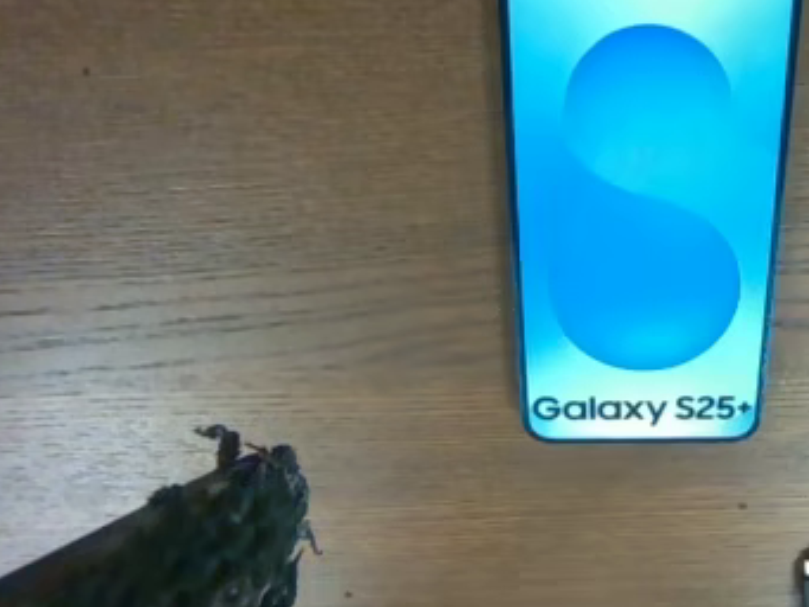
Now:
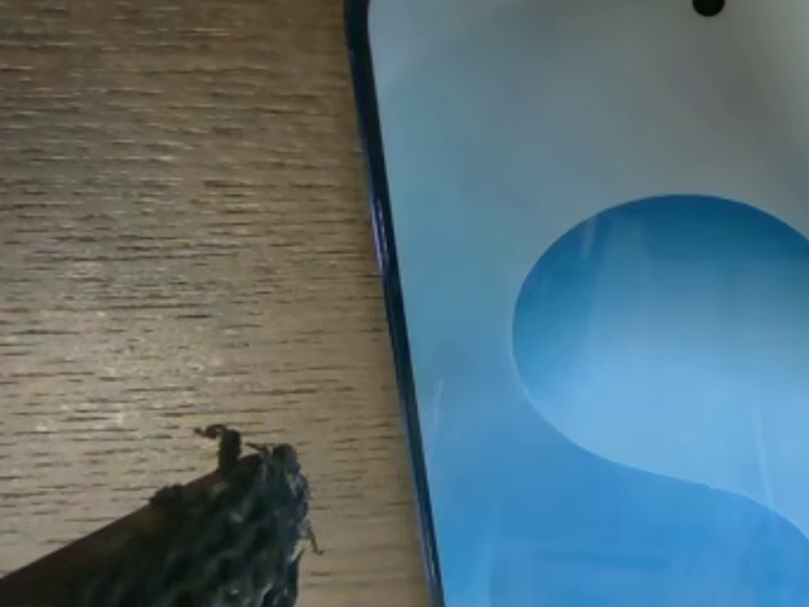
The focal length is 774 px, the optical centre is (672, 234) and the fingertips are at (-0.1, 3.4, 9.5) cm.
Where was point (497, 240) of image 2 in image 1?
[559, 54]
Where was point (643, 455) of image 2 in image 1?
[633, 180]
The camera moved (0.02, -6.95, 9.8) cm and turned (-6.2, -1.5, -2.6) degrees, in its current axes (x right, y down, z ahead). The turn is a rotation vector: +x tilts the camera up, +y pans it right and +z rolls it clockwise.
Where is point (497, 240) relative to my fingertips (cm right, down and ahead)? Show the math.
Same point in image 1: (559, 54)
Lens distortion: small
Corrected for the turn = (559, 54) rotated by (6.2, 1.5, 2.6) degrees = (587, -41)
Shift in y = -41 - 240 = -281 px
Pixels from centre = -41 - 234 = -275 px
Depth = (focal length * move down - pixels from centre * move ahead) / shift = (774 * (-6.95) - (-275) * 9.8) / (-281) = (-5379.3 - (-2695)) / (-281) = -2684.3 / (-281) = 9.6 cm
Right of the camera = (x - centre x) * depth / focal length = (497 - 672) * 9.6 / 774 = -2.2 cm
Down from the camera = (y - centre y) * depth / focal length = (240 - 234) * 9.6 / 774 = 0.1 cm
From the fingertips = (right, down, depth) - fingertips = (-2.2, 0.1, 9.6) - (-0.1, 3.4, 9.5) = (-2.1, -3.3, 0.1) cm
Is that point where the fingertips would close? no
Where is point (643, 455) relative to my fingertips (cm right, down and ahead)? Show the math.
Same point in image 1: (633, 180)
Lens distortion: small
Corrected for the turn = (633, 180) rotated by (6.2, 1.5, 2.6) degrees = (657, 94)
Shift in y = 94 - 455 = -361 px
Pixels from centre = 94 - 234 = -140 px
Depth = (focal length * move down - pixels from centre * move ahead) / shift = (774 * (-6.95) - (-140) * 9.8) / (-361) = (-5379.3 - (-1372)) / (-361) = -4007.3 / (-361) = 11.1 cm
Right of the camera = (x - centre x) * depth / focal length = (643 - 672) * 11.1 / 774 = -0.4 cm
Down from the camera = (y - centre y) * depth / focal length = (455 - 234) * 11.1 / 774 = 3.2 cm
From the fingertips = (right, down, depth) - fingertips = (-0.4, 3.2, 11.1) - (-0.1, 3.4, 9.5) = (-0.3, -0.2, 1.6) cm
Is that point where the fingertips would close? maybe
